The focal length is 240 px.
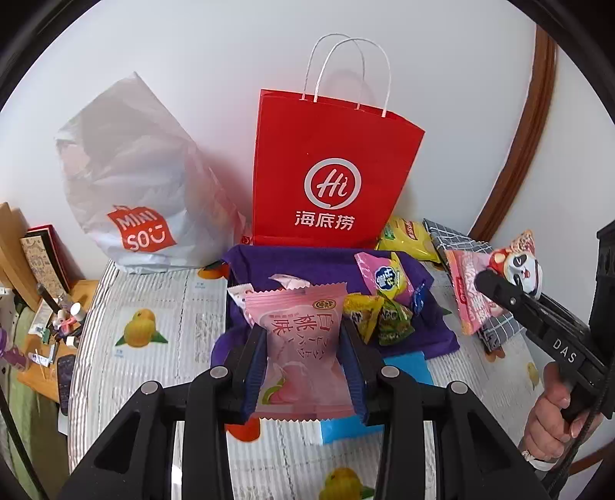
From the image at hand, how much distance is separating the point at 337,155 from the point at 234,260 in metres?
0.215

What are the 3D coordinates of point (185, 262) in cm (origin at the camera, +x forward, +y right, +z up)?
(34.4, -18.8, 0.8)

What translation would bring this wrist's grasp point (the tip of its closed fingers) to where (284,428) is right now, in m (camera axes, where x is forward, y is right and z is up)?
(0.101, -0.022, -0.155)

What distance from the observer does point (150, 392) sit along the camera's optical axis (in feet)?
0.203

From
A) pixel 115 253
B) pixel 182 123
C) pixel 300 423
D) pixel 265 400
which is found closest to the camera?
pixel 265 400

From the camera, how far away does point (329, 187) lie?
1.073 ft

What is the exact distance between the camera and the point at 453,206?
550 millimetres

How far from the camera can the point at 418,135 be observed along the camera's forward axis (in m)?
0.266

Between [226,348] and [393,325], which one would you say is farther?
[393,325]

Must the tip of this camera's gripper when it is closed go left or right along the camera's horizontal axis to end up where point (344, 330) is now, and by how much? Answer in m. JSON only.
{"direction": "right", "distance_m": 0.020}

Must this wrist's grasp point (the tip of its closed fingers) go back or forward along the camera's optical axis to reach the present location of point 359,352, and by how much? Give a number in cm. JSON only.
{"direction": "back", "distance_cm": 4.0}

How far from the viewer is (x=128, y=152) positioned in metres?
0.174

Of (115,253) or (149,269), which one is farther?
(149,269)

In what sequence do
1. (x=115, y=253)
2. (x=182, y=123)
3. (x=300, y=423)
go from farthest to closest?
(x=182, y=123) > (x=115, y=253) > (x=300, y=423)

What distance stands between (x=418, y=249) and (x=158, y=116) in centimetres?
51.6

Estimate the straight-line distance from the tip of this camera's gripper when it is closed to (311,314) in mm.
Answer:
20

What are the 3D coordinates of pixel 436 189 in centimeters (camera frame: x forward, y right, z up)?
(50.4, 33.4, 19.5)

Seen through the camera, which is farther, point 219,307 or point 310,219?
point 310,219

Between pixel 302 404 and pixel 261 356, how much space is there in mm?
33

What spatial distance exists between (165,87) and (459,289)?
1.602 feet

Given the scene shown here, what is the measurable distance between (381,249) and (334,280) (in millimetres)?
128

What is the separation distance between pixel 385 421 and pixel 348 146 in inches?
12.06

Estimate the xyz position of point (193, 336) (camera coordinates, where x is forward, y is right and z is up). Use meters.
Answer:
(0.291, -0.152, -0.095)

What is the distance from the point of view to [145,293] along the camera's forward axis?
0.318 m

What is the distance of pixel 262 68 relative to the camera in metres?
0.276

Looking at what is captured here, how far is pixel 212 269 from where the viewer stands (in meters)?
0.376

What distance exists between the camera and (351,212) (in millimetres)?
363
